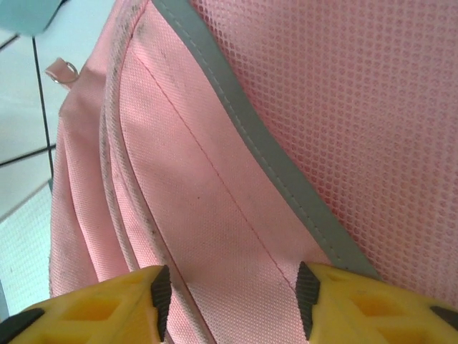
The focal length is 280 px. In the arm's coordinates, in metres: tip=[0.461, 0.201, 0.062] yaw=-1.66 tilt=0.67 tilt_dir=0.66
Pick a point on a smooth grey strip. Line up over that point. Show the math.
Smooth grey strip: at (265, 140)
Going straight down, the gripper lands at: (241, 274)
Gap right in the picture ≈ 0.013 m
Gap up in the picture ≈ 0.044 m
Picture right, in the arm's axes = (cos(yaw), sin(yaw)) = (cos(-1.66), sin(-1.66)) = (-0.089, -0.996)
Picture up, in the arm's axes = (-sin(yaw), cos(yaw)) = (0.996, -0.089)
Move = gap right * picture right + gap up * picture up = 0.013 * (-0.089, -0.996) + 0.044 * (0.996, -0.089) = (0.043, -0.017) m
New position = tip + move = (0.461, 0.201) + (0.043, -0.017) = (0.504, 0.184) m
Distance to move = sqrt(0.043^2 + (-0.017)^2) = 0.046 m
Already lined up (within 0.02 m)? 0.046 >= 0.02, so no
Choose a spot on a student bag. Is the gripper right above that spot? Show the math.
Student bag: at (215, 186)
Going straight down, the gripper lands at: (241, 274)
Gap right in the picture ≈ -0.008 m
Gap up in the picture ≈ 0.030 m
Picture right, in the arm's axes = (cos(yaw), sin(yaw)) = (cos(-1.66), sin(-1.66)) = (-0.089, -0.996)
Picture up, in the arm's axes = (-sin(yaw), cos(yaw)) = (0.996, -0.089)
Move = gap right * picture right + gap up * picture up = -0.008 * (-0.089, -0.996) + 0.030 * (0.996, -0.089) = (0.031, 0.005) m
New position = tip + move = (0.461, 0.201) + (0.031, 0.005) = (0.492, 0.206) m
Distance to move = sqrt(0.031^2 + 0.005^2) = 0.031 m
Lined up (within 0.02 m)? 0.031 >= 0.02, so no
